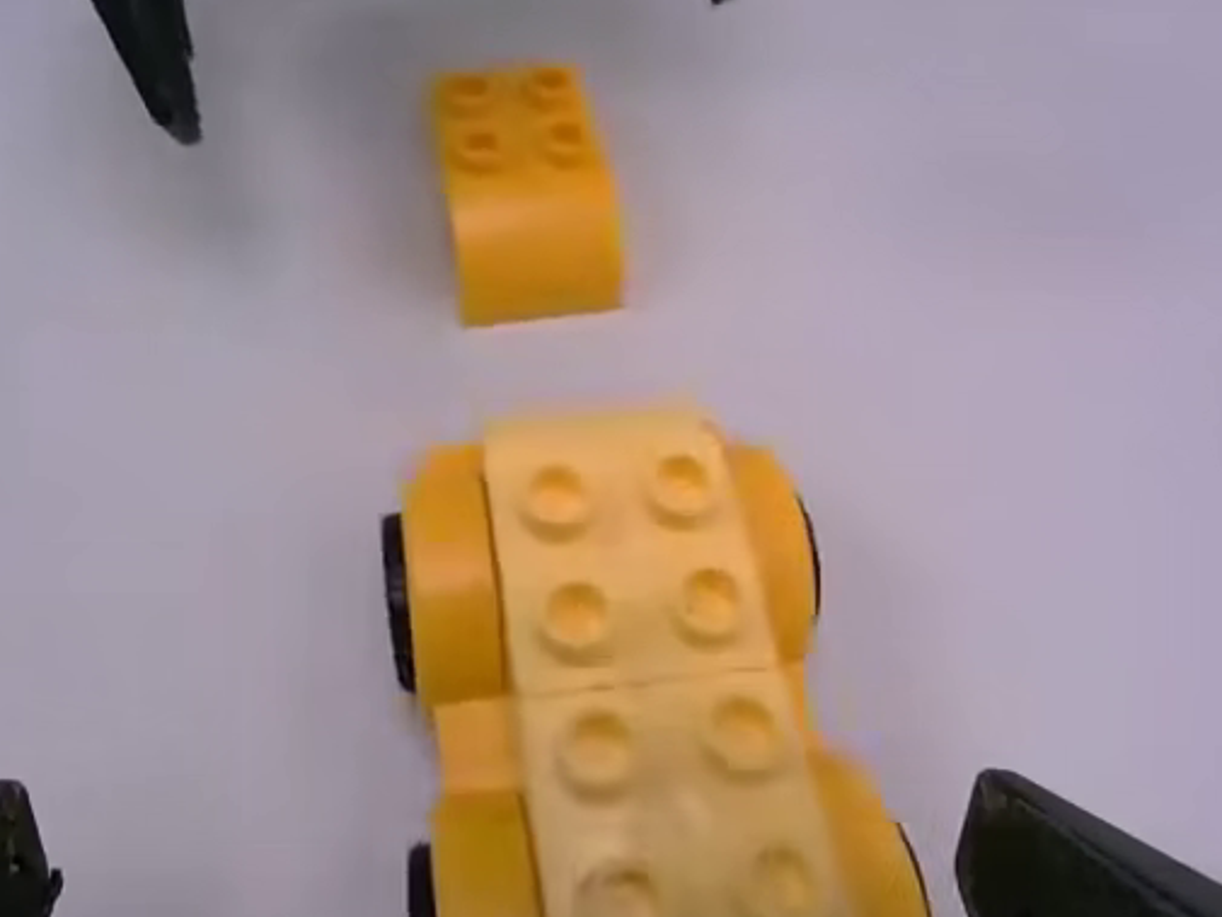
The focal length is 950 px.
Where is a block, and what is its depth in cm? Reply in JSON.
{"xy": [531, 194], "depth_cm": 17.5}
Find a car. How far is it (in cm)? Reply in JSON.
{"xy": [652, 719], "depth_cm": 10.8}
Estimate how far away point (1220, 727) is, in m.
0.150
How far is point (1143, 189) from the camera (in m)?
0.209
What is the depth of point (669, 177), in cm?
20.7
